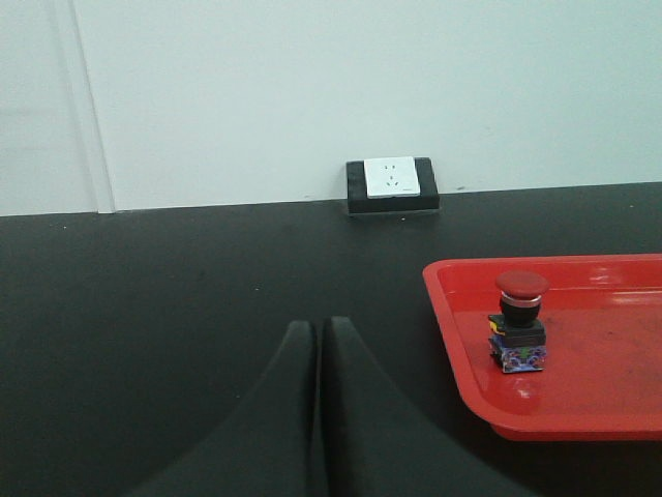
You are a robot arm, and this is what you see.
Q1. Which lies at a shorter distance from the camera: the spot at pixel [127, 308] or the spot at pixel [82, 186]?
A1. The spot at pixel [127, 308]

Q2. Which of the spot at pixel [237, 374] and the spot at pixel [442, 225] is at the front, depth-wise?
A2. The spot at pixel [237, 374]

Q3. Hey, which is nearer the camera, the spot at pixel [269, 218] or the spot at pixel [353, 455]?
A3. The spot at pixel [353, 455]

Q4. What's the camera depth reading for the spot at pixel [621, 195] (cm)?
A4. 84.8 centimeters

